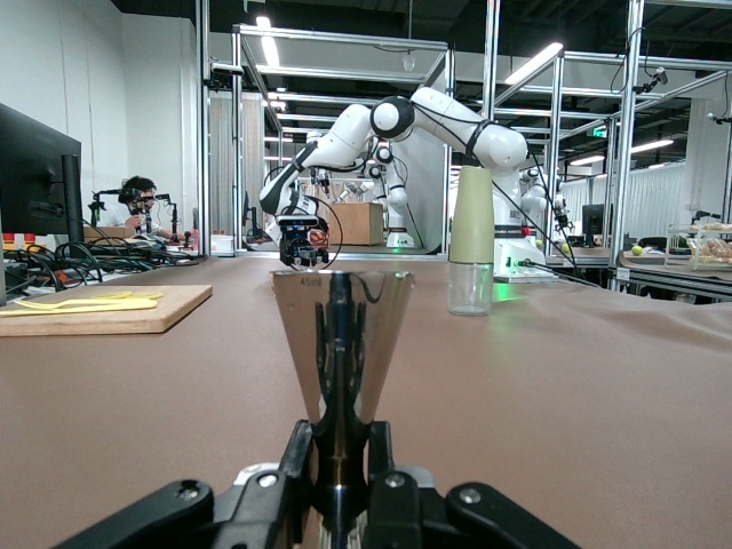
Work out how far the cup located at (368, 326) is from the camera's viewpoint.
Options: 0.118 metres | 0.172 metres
0.118 metres
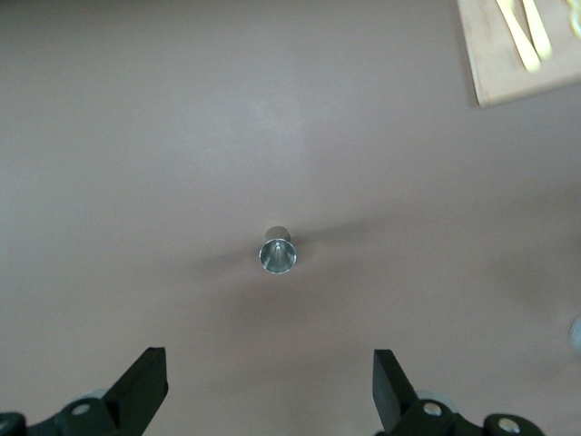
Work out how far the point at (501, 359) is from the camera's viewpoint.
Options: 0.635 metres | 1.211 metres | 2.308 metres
0.635 metres
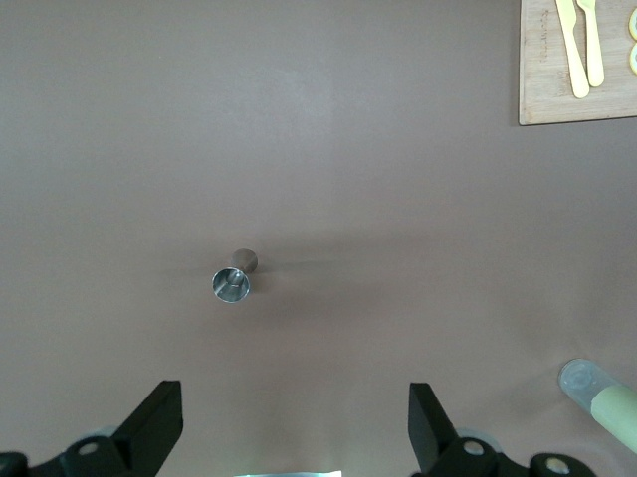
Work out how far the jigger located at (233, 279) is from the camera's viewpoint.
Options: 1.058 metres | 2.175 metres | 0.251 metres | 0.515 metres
0.515 metres
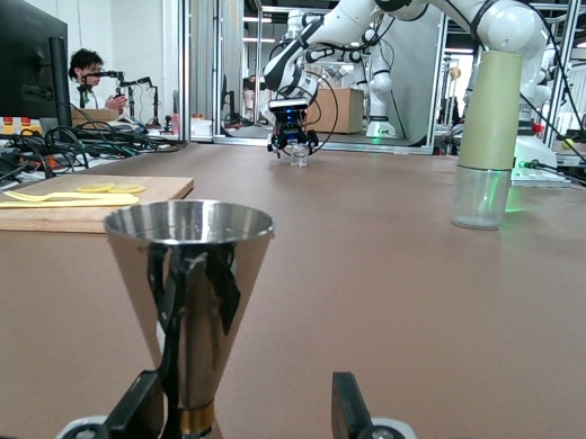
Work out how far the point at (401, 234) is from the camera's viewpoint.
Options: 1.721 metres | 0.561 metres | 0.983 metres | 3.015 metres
0.561 metres
